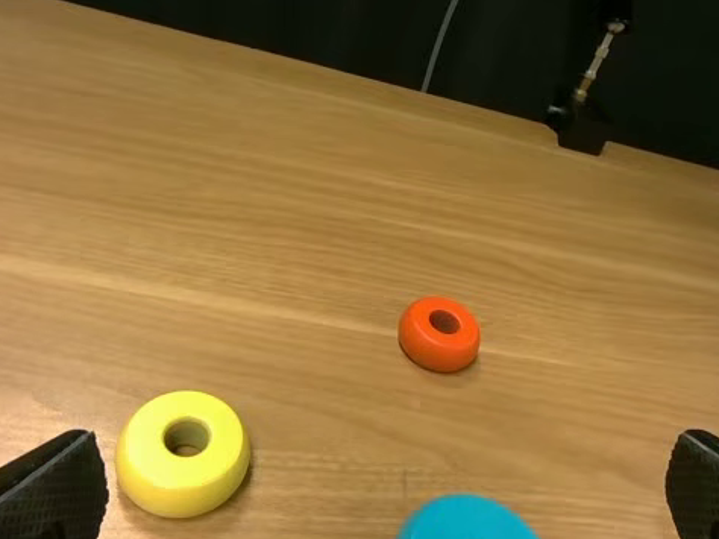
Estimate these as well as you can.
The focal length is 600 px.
Prompt: Range to the spot at x=152, y=454?
Response: 213 millimetres

Prompt: Range to the spot at x=622, y=310?
Response: 393 millimetres

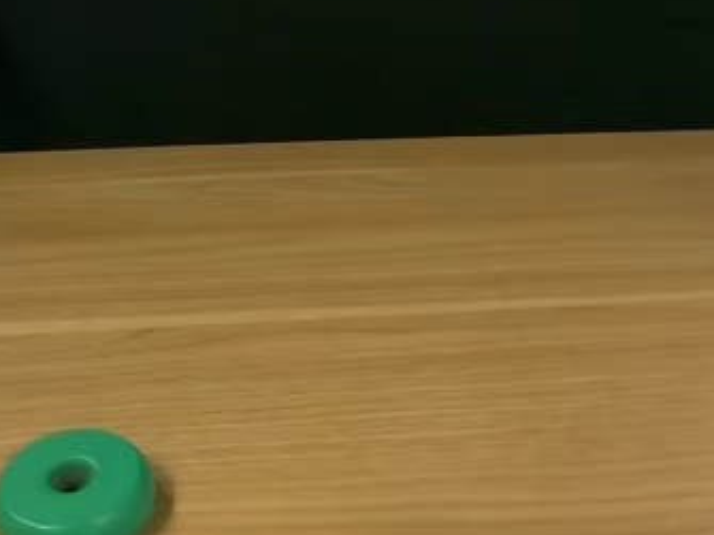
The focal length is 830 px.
Prompt: Range to the spot at x=698, y=65?
Response: 710 millimetres

Prompt: Range to the spot at x=252, y=216?
Response: 513 millimetres

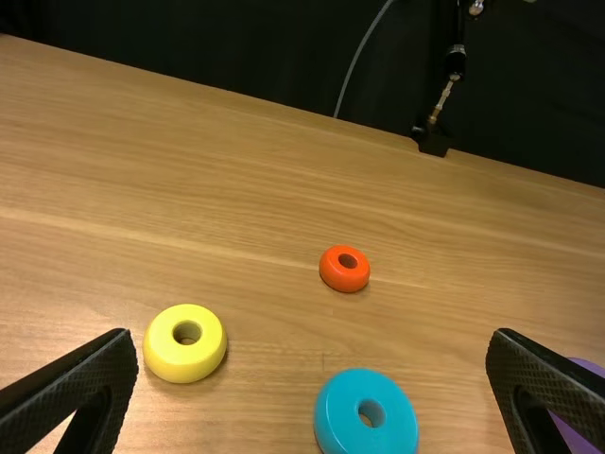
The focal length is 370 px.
Prompt: Range to the spot at x=234, y=87?
Response: 651 millimetres

Prompt: Range to the spot at x=589, y=164?
Response: 755 millimetres

